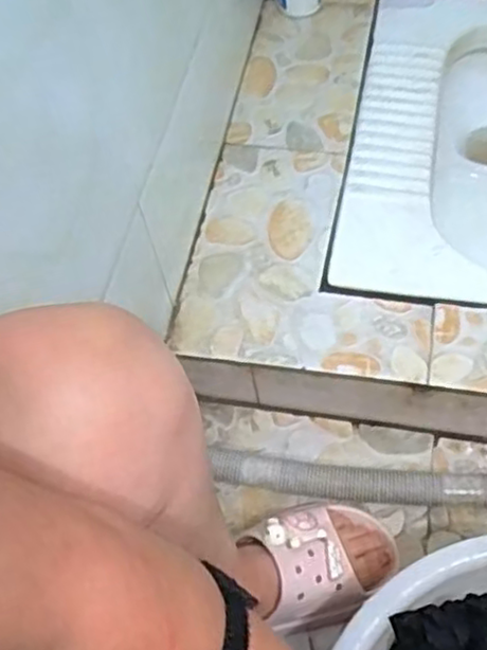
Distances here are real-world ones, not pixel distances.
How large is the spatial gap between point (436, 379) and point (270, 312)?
0.594 feet

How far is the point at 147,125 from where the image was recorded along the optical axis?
61.2 cm

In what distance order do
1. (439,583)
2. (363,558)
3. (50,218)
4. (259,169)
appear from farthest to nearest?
1. (259,169)
2. (363,558)
3. (439,583)
4. (50,218)

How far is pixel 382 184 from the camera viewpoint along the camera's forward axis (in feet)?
2.722

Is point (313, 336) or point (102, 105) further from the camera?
point (313, 336)

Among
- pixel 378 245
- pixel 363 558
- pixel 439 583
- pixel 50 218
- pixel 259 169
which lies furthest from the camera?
pixel 259 169

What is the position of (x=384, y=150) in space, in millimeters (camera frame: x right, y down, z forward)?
(173, -213, 859)

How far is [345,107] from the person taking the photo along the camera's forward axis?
89.1 cm

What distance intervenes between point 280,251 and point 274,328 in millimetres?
103

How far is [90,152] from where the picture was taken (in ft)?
1.643

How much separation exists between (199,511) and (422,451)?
0.398 meters

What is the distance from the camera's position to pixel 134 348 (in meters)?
0.343

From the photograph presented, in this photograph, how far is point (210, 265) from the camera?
78.9 centimetres

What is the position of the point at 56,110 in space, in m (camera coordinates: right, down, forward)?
(-0.112, -0.131, 0.440)

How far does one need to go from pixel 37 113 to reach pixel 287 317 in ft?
1.244

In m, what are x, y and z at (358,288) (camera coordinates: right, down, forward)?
(0.122, -0.040, 0.754)

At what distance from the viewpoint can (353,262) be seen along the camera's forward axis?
2.522 feet

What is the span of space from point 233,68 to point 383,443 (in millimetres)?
498

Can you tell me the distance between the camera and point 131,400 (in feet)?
1.110

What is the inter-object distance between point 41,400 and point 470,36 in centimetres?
87.8

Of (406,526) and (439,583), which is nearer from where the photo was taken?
(439,583)

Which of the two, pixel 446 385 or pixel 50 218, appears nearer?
pixel 50 218

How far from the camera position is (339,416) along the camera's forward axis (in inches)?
30.86
